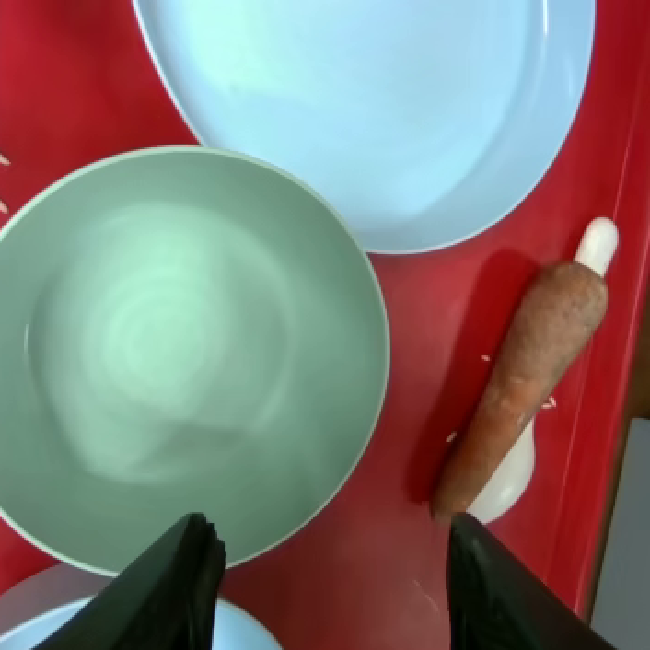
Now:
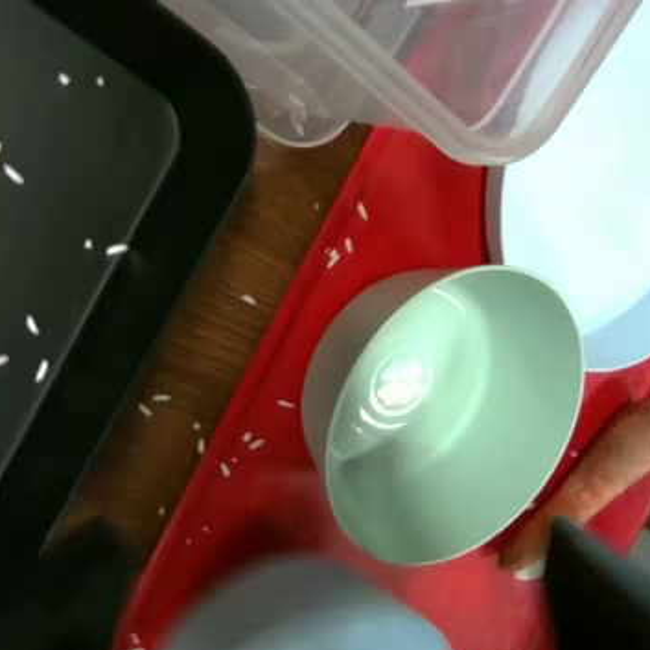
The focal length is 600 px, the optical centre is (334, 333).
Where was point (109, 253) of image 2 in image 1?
out of view
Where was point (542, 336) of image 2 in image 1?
[302, 224]
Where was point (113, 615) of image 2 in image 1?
on the gripper
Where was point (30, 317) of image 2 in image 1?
out of view
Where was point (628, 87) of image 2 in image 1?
out of view
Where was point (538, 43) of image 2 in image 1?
out of view
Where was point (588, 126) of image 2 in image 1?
out of view
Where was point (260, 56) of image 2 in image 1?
out of view
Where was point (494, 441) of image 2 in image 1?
[319, 377]
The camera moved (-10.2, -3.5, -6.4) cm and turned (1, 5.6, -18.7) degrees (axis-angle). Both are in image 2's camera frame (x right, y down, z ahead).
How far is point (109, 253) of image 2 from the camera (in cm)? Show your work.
Match in image 1: out of view, so can't triangulate
Depth by eye ~ 18.8 cm
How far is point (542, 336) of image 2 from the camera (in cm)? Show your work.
Match in image 1: (302, 224)
Lens distortion: small
With the camera's turn undone = (302, 224) rotated by (-1, -5.6, 18.7) degrees = (279, 220)
Parallax in x = 279 - 542 = -263 px
Pixels from centre = 279 - 334 = -55 px
Depth = (focal length * move right - pixels from centre * move ahead) / parallax = (600 * (-10.2) - (-55) * (-6.4)) / (-263) = (-6120 - 352) / (-263) = -6472 / (-263) = 24.6 cm
